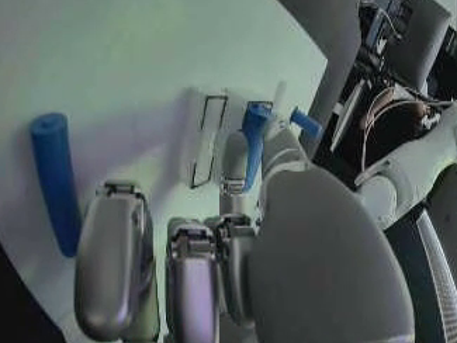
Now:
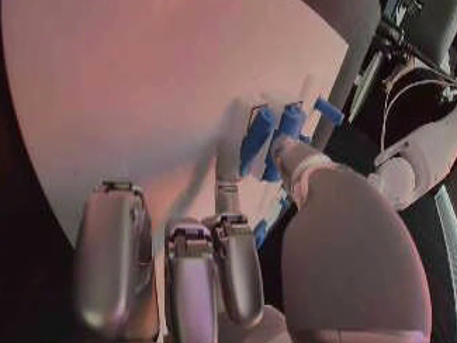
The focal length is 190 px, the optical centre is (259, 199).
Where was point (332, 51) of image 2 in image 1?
[311, 63]
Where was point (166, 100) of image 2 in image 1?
[114, 71]
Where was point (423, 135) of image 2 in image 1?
[404, 153]
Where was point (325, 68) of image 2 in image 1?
[302, 79]
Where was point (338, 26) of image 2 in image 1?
[315, 36]
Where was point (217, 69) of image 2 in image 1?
[175, 48]
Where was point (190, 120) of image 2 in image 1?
[142, 101]
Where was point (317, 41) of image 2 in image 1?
[292, 46]
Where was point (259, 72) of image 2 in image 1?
[225, 63]
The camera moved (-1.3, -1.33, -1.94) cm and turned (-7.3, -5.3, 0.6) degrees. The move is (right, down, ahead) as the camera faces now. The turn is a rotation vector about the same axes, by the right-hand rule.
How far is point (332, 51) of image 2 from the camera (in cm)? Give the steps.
Match in image 1: (311, 63)
Lens distortion: too large to triangulate
Estimated depth ≈ 21.2 cm
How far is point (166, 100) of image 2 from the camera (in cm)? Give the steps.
Match in image 1: (114, 71)
Lens distortion: too large to triangulate
Estimated depth ≈ 7.9 cm
